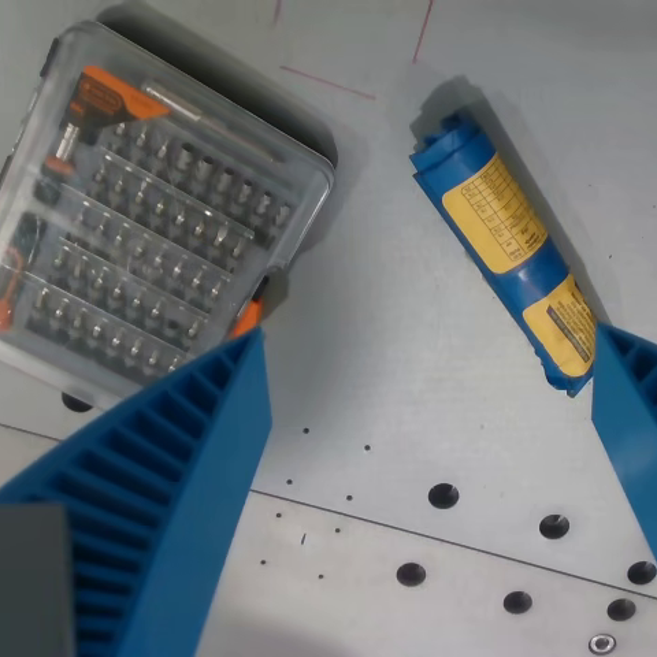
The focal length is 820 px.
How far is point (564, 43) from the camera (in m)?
0.380
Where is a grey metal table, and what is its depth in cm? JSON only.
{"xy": [404, 411], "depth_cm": 46.1}
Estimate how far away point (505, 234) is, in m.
0.388
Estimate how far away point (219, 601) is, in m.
0.516
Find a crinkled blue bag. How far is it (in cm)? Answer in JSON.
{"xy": [507, 233], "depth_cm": 38.7}
